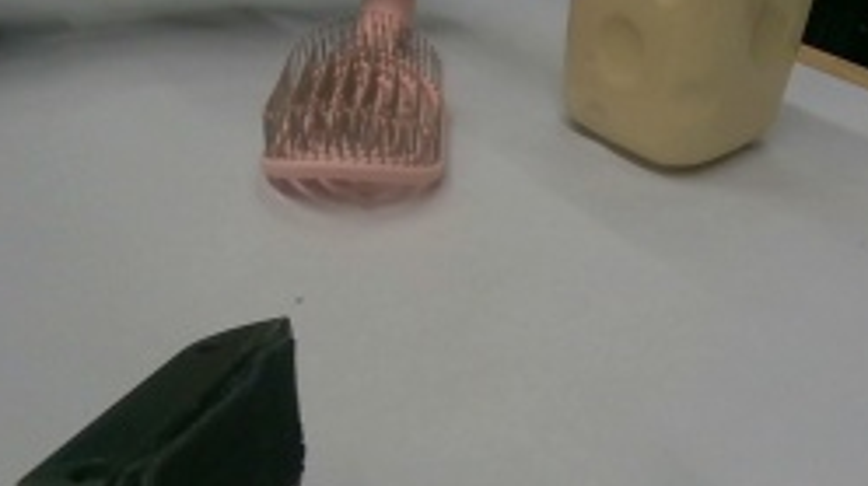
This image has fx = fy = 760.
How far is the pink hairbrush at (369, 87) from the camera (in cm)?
31.8
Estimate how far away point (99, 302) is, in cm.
23.5
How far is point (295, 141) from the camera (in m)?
0.294
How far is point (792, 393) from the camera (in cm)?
23.0
